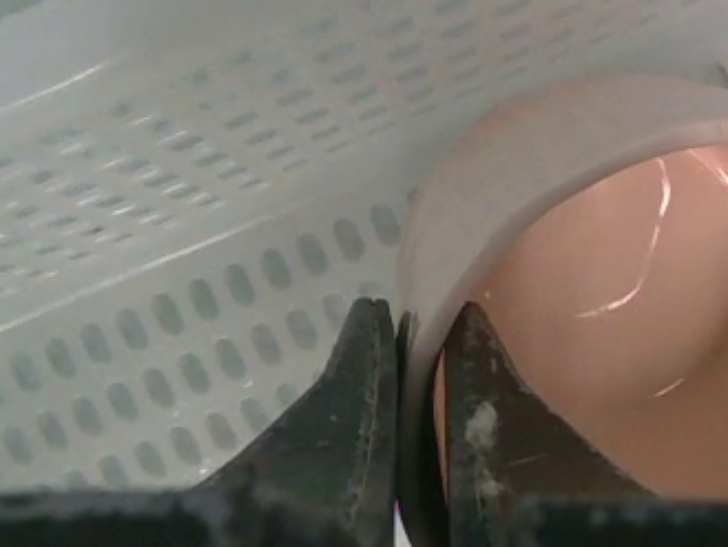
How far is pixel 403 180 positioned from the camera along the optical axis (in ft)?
0.741

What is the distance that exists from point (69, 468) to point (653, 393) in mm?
143

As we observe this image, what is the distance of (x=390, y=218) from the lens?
22.8 centimetres

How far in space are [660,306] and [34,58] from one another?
0.418ft

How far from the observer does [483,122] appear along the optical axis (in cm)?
20.8

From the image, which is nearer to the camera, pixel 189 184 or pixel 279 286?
pixel 189 184

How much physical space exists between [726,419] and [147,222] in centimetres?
12.6

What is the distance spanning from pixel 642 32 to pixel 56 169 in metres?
0.128

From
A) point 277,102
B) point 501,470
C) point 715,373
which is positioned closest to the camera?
point 501,470

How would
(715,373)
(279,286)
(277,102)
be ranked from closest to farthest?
(277,102), (715,373), (279,286)

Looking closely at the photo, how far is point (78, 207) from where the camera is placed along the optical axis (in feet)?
0.597

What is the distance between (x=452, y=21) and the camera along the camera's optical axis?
0.159 m

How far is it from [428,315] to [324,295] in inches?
4.52

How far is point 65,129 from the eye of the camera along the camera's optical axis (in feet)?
0.487

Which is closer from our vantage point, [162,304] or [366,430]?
[366,430]

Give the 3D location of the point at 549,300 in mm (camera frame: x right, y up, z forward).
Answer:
(38, -5, 193)

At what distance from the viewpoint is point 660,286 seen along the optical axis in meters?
0.192

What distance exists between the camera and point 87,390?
24.1 centimetres

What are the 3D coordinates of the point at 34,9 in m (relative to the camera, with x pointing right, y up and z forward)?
(-0.044, 0.035, 0.127)

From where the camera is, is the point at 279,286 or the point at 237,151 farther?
the point at 279,286

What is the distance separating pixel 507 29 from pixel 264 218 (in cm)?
8.2

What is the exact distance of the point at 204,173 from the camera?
0.631 feet

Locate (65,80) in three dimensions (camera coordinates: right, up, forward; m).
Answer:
(-0.042, 0.027, 0.136)
